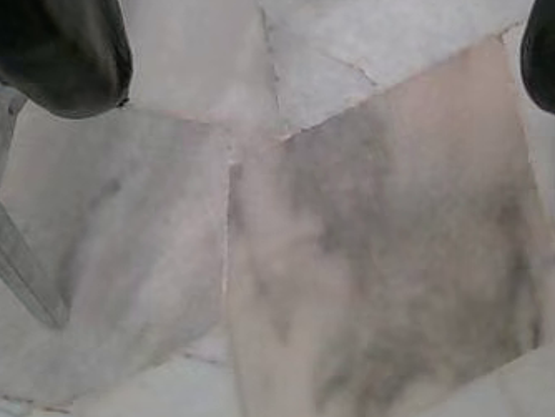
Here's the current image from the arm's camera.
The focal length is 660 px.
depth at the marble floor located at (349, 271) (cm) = 66.1
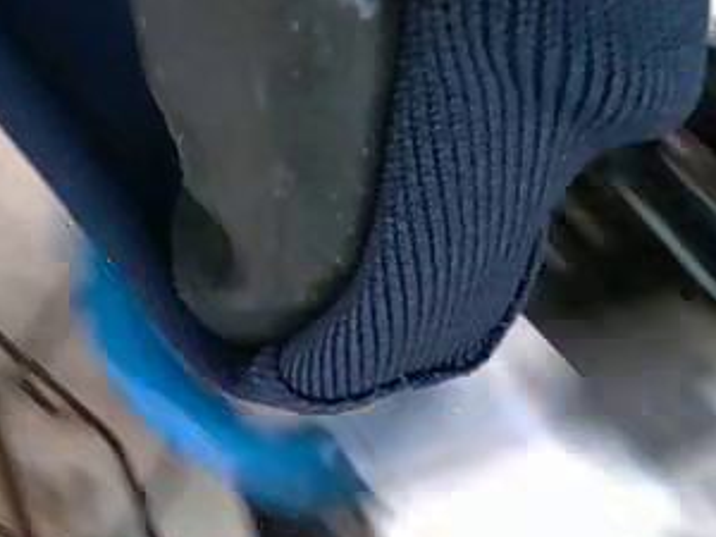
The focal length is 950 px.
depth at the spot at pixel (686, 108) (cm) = 7.3
